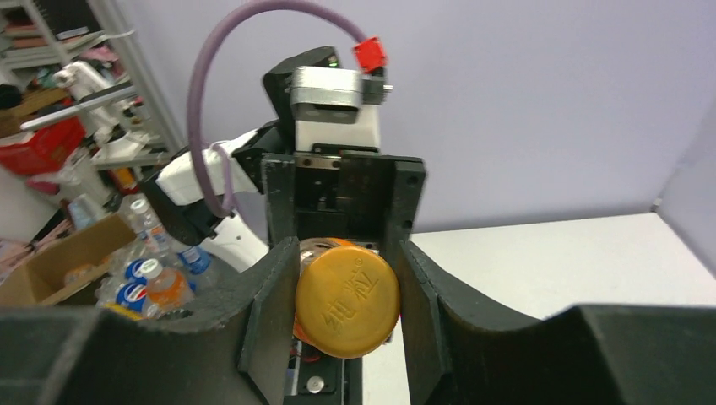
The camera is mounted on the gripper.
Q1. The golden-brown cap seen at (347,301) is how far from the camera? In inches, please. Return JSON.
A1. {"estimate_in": 5.1}

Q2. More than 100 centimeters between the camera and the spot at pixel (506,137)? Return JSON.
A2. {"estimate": false}

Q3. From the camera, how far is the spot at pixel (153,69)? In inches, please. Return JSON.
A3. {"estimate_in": 25.2}

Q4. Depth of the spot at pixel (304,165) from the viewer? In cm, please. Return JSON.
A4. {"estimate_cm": 26.4}

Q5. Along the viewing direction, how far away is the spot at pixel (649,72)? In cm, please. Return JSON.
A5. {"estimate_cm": 64.2}

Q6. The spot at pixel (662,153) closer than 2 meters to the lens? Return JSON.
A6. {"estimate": true}

